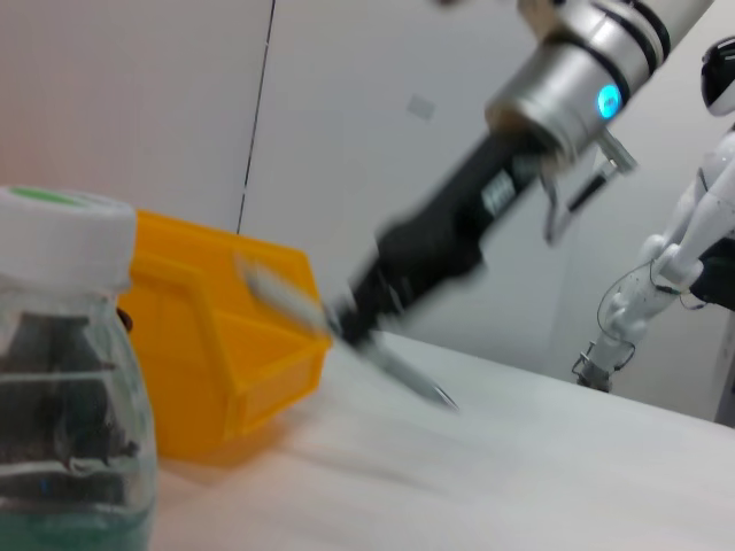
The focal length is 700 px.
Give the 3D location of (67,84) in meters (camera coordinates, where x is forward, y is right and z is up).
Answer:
(0.723, -0.299, 0.199)

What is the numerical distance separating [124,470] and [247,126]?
0.72 meters

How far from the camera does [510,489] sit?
472mm

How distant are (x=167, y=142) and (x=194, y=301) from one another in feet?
1.45

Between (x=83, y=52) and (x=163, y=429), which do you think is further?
(x=83, y=52)

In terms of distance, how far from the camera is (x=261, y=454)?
0.45 m

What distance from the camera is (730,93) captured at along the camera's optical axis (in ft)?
5.85

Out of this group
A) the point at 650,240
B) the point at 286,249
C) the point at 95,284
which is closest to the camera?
the point at 95,284

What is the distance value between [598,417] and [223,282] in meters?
0.37

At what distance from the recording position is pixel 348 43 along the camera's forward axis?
0.81 metres

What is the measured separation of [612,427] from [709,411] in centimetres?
164.9

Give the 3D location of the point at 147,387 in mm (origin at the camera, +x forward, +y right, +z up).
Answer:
(416, -126, -64)

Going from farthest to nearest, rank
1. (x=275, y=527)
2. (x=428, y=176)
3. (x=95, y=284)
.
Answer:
(x=428, y=176) → (x=275, y=527) → (x=95, y=284)

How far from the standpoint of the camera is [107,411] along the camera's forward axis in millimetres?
166

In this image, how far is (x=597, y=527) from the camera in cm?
44.4

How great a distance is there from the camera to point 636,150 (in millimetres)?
2229

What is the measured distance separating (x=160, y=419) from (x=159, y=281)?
85mm

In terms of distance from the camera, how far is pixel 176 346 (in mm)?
401

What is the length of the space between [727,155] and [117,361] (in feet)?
6.07

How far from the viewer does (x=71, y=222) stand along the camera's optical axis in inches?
5.94

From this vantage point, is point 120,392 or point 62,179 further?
point 62,179

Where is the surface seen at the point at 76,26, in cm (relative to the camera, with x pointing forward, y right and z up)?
(70.7, -28.4, 25.3)

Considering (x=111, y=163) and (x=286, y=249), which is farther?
(x=111, y=163)
